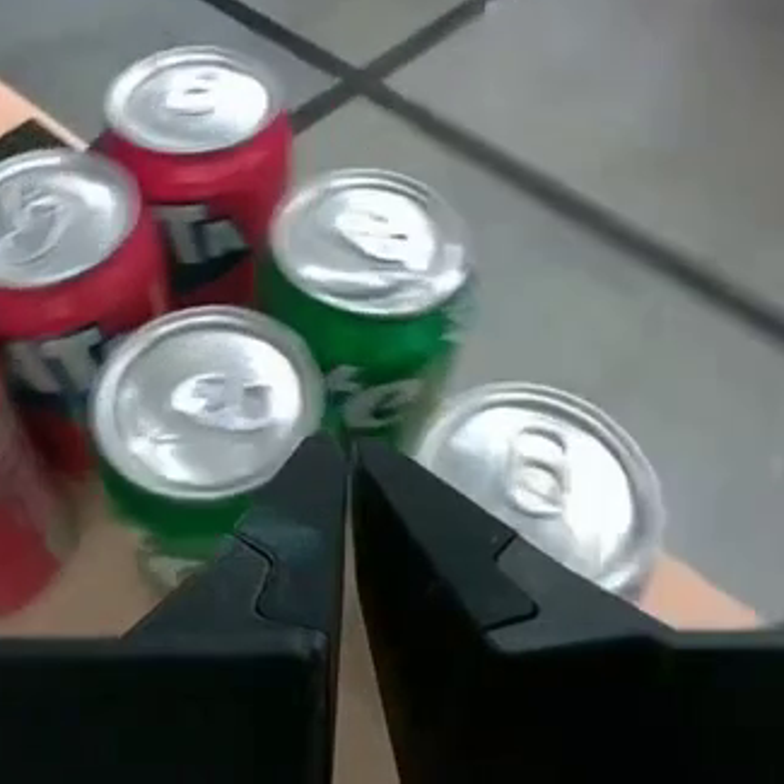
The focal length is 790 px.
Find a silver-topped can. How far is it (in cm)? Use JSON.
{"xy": [524, 447], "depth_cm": 18.4}
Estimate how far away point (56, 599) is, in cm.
28.2
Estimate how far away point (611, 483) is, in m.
0.179
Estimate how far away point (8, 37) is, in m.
2.155
